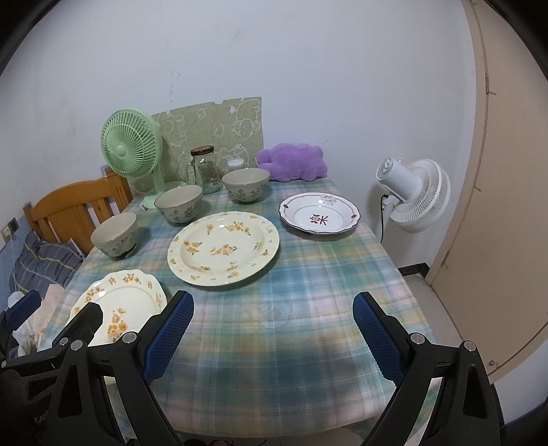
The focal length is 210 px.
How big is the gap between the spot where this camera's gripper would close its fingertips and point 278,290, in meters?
0.192

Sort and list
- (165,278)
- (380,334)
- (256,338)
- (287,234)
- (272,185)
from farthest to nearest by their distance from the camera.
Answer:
(272,185) > (287,234) > (165,278) > (256,338) > (380,334)

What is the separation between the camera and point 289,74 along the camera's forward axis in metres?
0.533

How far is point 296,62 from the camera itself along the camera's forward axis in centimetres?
50.7

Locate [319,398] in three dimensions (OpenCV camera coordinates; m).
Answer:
(0.052, 0.181, 0.178)

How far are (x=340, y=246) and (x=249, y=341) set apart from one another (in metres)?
0.242

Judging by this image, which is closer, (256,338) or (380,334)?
(380,334)

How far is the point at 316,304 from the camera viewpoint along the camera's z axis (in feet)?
0.951

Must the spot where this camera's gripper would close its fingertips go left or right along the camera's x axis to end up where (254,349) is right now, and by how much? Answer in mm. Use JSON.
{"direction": "left", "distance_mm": 24}

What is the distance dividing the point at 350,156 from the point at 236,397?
0.786 meters

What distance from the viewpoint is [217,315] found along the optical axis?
0.281 m

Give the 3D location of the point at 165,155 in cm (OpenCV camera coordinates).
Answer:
(-38.3, -28.5, 65.2)

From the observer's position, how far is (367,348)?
22.2 cm

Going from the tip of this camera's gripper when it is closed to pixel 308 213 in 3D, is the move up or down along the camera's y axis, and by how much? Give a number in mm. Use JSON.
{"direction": "up", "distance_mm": 85}

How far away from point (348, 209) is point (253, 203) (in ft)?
0.798

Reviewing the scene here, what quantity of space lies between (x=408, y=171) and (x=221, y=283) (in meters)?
0.660

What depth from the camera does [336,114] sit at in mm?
620

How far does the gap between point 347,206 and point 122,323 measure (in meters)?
0.503

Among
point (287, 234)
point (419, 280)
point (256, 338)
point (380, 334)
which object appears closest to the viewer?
point (380, 334)

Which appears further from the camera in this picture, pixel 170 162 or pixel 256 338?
pixel 170 162

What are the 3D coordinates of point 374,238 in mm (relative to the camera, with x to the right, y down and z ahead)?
(212, 7, 405)

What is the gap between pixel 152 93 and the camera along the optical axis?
51.1cm

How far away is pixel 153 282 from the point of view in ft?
0.950

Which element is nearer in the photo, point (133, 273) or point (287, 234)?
point (133, 273)

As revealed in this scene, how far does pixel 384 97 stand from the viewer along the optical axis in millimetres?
572

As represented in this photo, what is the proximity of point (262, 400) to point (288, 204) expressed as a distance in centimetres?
38.9

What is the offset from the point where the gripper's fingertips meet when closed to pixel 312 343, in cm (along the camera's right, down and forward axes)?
(4.9, 10.0, 11.0)
